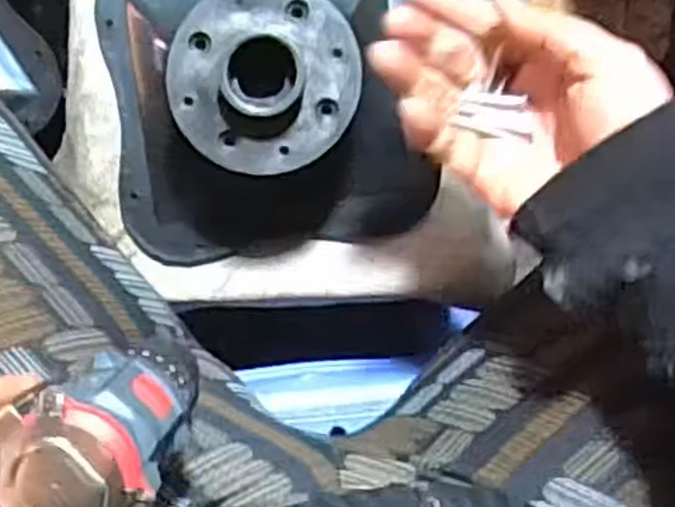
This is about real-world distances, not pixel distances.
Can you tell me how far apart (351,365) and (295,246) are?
96 millimetres

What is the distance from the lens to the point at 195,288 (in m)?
0.523

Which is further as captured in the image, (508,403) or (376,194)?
(376,194)

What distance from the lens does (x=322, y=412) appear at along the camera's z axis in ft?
1.768

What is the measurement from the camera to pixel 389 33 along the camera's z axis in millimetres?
392

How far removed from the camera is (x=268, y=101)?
0.446 meters

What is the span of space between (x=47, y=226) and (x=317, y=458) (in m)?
0.182

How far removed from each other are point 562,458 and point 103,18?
34.6 centimetres

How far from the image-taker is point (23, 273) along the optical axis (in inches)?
16.50

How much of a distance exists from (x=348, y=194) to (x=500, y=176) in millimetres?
131

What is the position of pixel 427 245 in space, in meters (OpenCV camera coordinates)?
(0.050, -0.005, 0.528)

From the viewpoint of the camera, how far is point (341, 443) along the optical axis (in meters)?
0.466

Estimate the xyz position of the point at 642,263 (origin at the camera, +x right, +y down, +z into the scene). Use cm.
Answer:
(11.2, 0.4, 34.8)

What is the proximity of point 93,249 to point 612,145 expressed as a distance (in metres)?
0.260

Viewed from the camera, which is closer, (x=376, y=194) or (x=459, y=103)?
(x=459, y=103)

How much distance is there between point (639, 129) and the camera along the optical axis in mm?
350

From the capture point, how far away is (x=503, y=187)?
1.303ft

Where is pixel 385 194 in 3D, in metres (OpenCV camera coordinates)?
(0.026, -0.034, 0.517)

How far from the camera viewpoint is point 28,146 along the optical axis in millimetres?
472

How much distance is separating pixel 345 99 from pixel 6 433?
235mm
